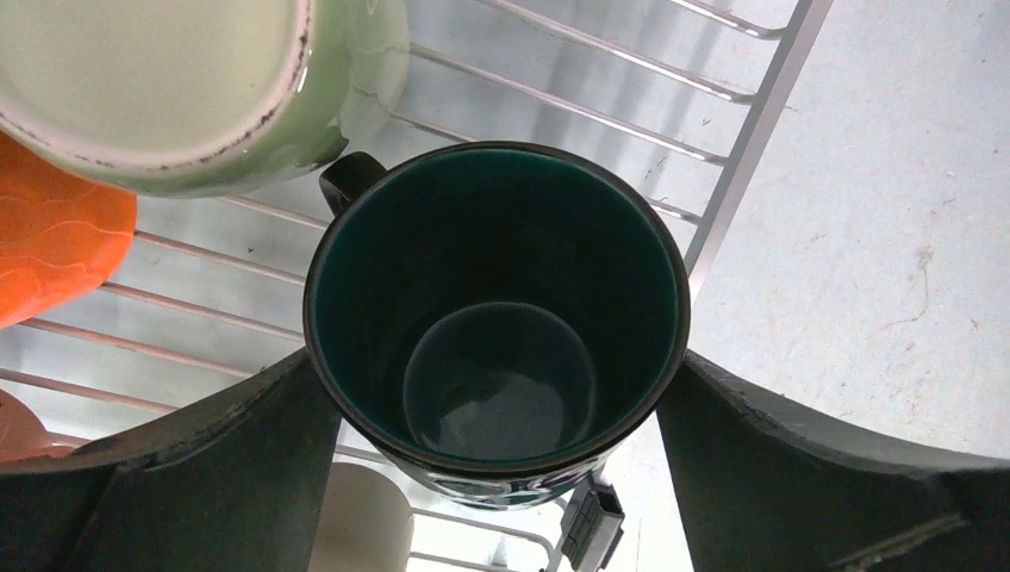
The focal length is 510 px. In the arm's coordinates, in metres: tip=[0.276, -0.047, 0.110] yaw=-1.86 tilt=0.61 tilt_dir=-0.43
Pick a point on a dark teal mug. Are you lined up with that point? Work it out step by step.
Dark teal mug: pixel (499, 300)
Spot straight below the gripper: (502, 348)
Offset right in the image ~ 0.001 m
Offset up in the image ~ 0.006 m
Image right, in the arm's axes = (cos(yaw), sin(yaw)) = (cos(-1.86), sin(-1.86)) = (-0.285, -0.958)
Image up, in the arm's axes = (-sin(yaw), cos(yaw)) = (0.958, -0.285)
Move = offset right * image right + offset up * image up = 0.001 * (-0.285, -0.958) + 0.006 * (0.958, -0.285) = (0.005, -0.003) m
Target = tip + move = (0.276, -0.047) + (0.005, -0.003) = (0.281, -0.050) m
Distance to move = sqrt(0.005**2 + (-0.003)**2) = 0.006 m
Lined up (within 0.02 m)? 0.006 < 0.02, so yes
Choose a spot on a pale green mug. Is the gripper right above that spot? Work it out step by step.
Pale green mug: pixel (180, 98)
Spot straight below the gripper: (502, 348)
Offset right in the image ~ -0.065 m
Offset up in the image ~ 0.066 m
Image right, in the arm's axes = (cos(yaw), sin(yaw)) = (cos(-1.86), sin(-1.86)) = (-0.285, -0.958)
Image up, in the arm's axes = (-sin(yaw), cos(yaw)) = (0.958, -0.285)
Move = offset right * image right + offset up * image up = -0.065 * (-0.285, -0.958) + 0.066 * (0.958, -0.285) = (0.082, 0.043) m
Target = tip + move = (0.276, -0.047) + (0.082, 0.043) = (0.358, -0.004) m
Distance to move = sqrt(0.082**2 + 0.043**2) = 0.093 m
Lined up (within 0.02 m)? 0.093 >= 0.02, so no
